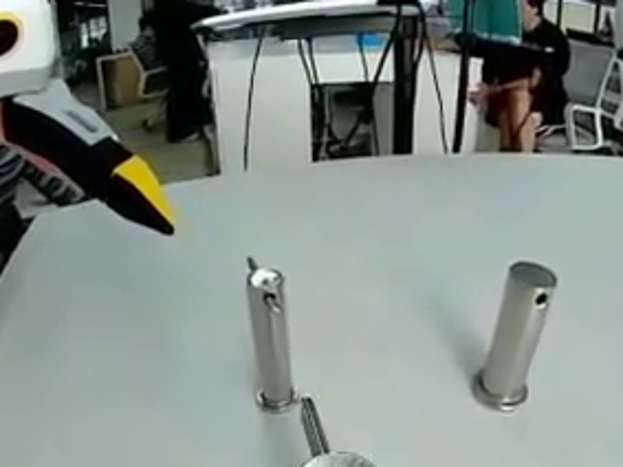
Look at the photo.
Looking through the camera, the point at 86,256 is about 32.5 cm away.
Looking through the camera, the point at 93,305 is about 26.7 cm away.
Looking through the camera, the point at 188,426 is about 18.1 cm away.
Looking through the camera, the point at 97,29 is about 427.9 cm away.
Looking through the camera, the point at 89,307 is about 26.5 cm away.
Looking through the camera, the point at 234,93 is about 184.9 cm away.
